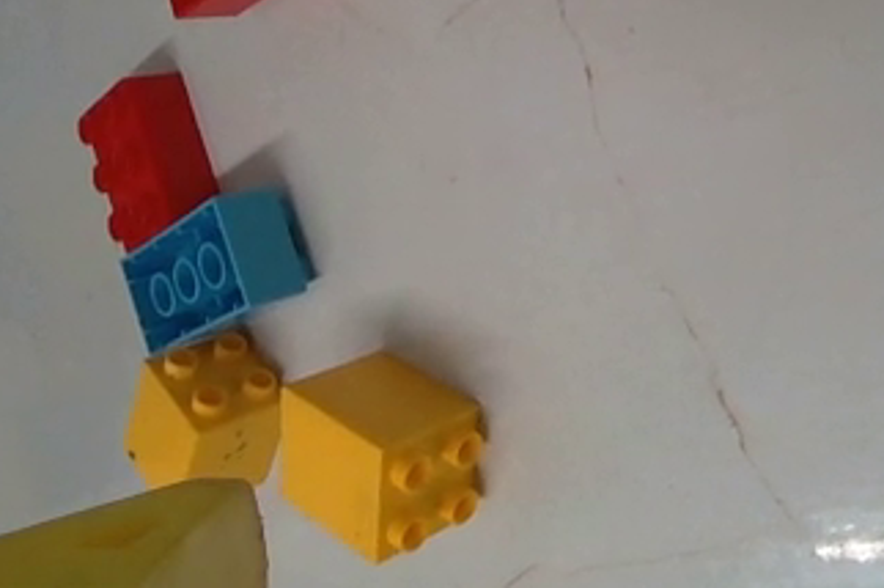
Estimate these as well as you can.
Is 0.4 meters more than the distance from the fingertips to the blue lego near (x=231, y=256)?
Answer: Yes.
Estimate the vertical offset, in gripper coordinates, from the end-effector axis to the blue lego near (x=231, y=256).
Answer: Down 0.081 meters.
